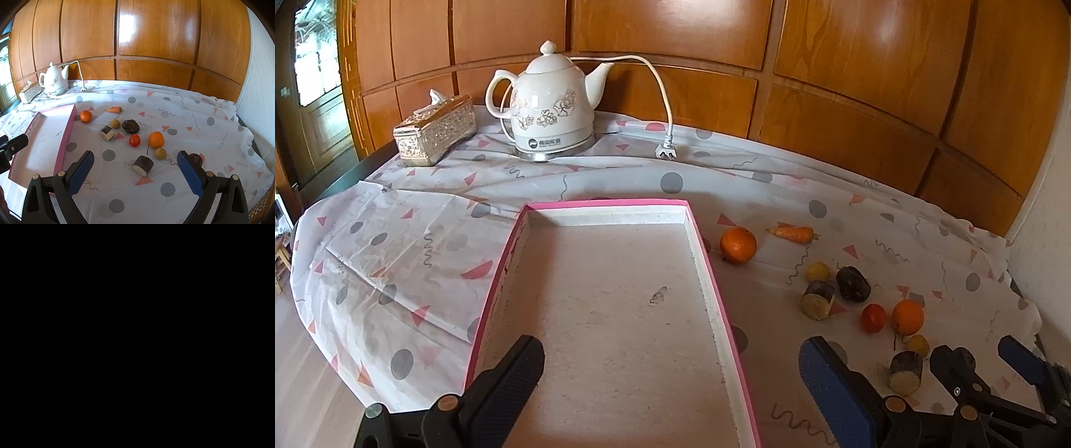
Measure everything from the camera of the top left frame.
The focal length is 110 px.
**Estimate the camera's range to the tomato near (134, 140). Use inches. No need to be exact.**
Depth: 9 in.

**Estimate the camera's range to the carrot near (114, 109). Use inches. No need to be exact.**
Depth: 13 in.

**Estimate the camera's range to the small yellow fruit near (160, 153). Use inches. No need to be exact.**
Depth: 8 in.

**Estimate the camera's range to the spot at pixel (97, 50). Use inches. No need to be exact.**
Depth: 17 in.

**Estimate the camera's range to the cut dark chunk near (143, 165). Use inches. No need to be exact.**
Depth: 7 in.

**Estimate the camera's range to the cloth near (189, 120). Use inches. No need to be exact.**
Depth: 13 in.

